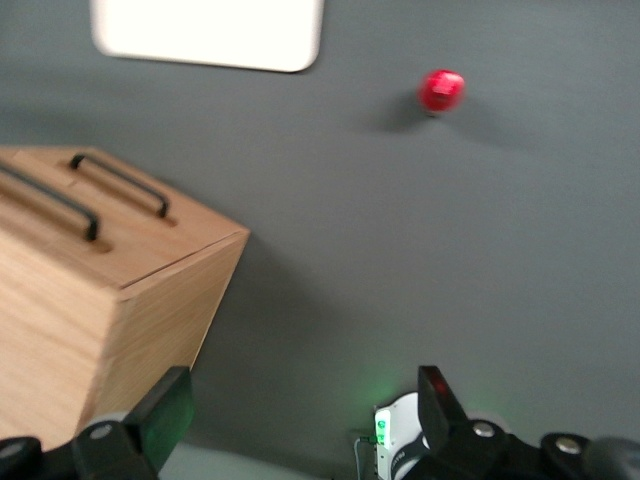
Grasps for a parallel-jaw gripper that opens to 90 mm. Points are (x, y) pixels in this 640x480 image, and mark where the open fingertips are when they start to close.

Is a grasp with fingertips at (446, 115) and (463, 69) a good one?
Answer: Yes

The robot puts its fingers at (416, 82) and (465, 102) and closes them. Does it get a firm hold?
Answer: Yes

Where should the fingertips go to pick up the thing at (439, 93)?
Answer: [[416, 90], [469, 89]]

